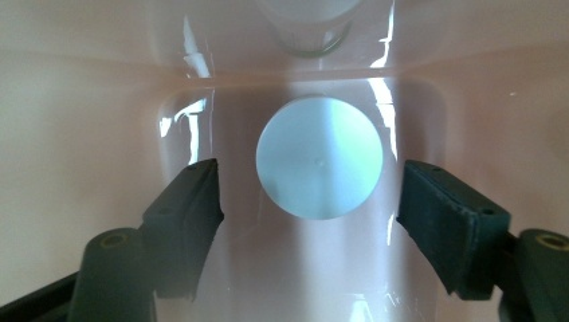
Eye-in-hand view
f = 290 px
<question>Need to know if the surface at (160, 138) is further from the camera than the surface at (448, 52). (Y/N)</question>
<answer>Y</answer>
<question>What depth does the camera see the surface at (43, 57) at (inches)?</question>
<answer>about 6.0 inches</answer>
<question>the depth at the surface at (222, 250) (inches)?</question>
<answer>about 6.4 inches</answer>
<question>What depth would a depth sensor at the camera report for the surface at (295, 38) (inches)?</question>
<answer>about 5.5 inches</answer>
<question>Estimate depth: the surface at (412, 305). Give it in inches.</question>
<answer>about 6.2 inches</answer>
